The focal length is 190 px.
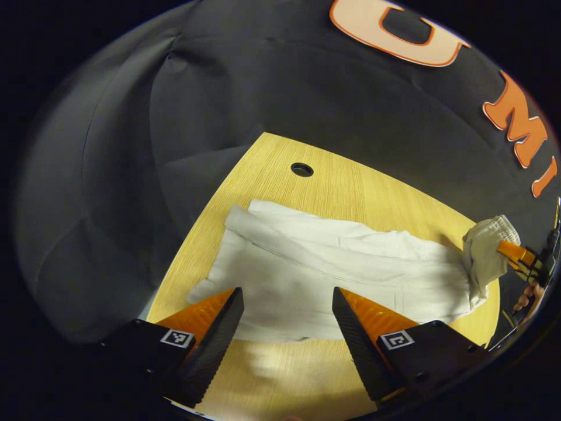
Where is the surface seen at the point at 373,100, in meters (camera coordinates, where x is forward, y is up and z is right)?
(0.226, 0.205, 0.149)

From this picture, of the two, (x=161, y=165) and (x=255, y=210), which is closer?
(x=255, y=210)

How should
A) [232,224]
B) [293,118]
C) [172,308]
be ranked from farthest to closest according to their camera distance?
[293,118]
[232,224]
[172,308]

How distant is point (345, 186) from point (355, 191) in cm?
1.9

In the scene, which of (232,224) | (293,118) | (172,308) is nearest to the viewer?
(172,308)

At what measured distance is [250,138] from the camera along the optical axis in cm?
35.0

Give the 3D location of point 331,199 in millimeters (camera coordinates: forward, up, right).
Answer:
(264, 19, 73)

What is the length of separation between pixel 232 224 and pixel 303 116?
244 millimetres

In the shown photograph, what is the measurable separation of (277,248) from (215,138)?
0.274 metres

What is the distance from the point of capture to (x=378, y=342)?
2.29 inches

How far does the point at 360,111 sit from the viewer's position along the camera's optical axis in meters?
0.255

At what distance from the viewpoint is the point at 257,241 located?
0.645 feet

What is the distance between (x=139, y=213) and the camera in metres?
0.342

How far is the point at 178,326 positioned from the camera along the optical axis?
7.2 cm

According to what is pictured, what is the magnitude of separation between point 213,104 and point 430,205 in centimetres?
52.1

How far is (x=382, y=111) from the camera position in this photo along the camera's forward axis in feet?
0.787

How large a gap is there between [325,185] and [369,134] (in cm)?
14.8

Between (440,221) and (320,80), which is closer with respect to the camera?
(320,80)

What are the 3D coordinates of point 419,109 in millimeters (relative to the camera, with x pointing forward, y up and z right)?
(203, 197, 232)

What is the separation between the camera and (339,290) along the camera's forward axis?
12.9cm

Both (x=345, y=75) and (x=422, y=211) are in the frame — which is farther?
(x=422, y=211)

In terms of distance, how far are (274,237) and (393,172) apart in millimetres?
326

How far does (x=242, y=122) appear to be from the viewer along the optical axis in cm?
31.8
